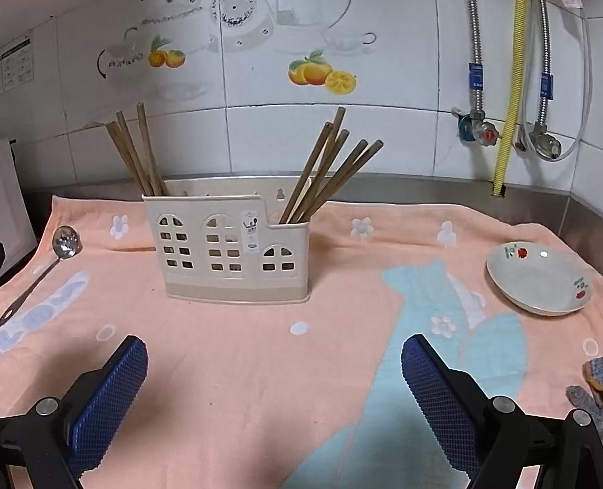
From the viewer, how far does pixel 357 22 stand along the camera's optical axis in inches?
15.33

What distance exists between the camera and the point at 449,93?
42.9 centimetres

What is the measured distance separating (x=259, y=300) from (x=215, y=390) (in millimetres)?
140

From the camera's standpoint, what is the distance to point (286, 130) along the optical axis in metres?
0.474

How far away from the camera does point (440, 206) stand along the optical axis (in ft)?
1.588

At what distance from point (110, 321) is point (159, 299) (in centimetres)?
7.5

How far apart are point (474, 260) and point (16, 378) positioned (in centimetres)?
65.8

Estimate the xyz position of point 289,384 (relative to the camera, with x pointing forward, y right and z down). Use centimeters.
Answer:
(28.8, -1.0, 13.3)

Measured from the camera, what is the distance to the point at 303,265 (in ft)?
1.245

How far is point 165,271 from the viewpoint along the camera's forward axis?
388 mm

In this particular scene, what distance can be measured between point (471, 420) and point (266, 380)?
25.5cm

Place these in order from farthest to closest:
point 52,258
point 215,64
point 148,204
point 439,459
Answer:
1. point 52,258
2. point 215,64
3. point 148,204
4. point 439,459

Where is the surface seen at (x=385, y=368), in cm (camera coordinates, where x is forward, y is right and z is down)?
(30.3, 8.6, 12.4)

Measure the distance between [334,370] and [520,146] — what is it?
1.551ft

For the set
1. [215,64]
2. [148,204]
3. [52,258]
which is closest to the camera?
[148,204]

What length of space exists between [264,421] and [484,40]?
1.916 feet

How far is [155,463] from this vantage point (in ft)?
0.657

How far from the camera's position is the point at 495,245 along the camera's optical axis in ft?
1.564

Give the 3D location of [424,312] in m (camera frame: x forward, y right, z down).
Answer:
(0.379, 0.154, 0.083)

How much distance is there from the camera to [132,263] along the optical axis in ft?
1.557

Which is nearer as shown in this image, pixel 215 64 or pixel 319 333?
pixel 319 333

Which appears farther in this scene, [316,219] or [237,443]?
[316,219]

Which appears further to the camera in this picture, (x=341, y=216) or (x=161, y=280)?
(x=341, y=216)
